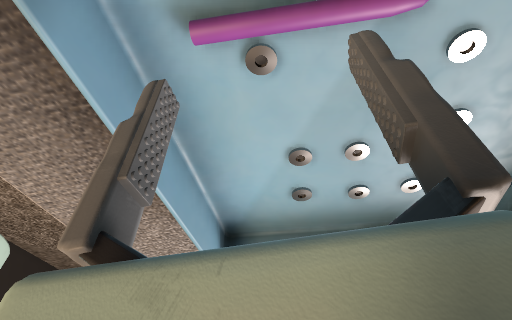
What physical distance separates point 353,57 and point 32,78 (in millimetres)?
265

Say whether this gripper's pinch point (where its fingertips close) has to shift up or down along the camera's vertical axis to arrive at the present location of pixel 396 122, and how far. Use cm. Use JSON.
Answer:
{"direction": "down", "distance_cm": 2.9}

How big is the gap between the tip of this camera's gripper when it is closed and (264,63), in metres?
0.098

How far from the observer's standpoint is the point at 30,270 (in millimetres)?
2282

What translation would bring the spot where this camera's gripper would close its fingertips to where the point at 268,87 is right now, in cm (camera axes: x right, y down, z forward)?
(1.0, -2.1, 10.7)

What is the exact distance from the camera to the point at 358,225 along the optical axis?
1.295 ft

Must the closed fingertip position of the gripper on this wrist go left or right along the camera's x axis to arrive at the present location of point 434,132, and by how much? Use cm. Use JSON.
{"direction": "right", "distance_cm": 4.3}

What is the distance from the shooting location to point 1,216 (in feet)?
6.168

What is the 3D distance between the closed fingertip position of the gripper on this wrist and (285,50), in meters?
0.096

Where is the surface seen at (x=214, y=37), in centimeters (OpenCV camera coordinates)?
(-2.8, -8.2, 19.0)

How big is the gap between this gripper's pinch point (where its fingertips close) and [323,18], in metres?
0.083

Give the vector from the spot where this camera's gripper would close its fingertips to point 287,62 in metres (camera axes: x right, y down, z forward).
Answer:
(0.024, -0.036, 0.090)

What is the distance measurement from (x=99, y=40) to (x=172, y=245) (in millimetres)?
363

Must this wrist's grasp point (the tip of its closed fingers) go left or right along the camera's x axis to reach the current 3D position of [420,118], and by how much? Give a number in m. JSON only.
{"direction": "right", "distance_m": 0.042}

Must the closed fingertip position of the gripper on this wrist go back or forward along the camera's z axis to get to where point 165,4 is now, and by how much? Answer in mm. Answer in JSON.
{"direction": "forward", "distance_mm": 61}

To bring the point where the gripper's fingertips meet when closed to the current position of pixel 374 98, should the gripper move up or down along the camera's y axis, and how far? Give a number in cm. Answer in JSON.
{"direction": "down", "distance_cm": 1.9}

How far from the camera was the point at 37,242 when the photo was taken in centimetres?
215.2

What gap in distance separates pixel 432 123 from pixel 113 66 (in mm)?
197

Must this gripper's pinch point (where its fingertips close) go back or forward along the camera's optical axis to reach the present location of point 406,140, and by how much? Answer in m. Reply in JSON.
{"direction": "back", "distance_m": 0.050}

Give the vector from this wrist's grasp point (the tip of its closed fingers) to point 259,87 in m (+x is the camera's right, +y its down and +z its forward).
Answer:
(0.002, -0.021, 0.107)
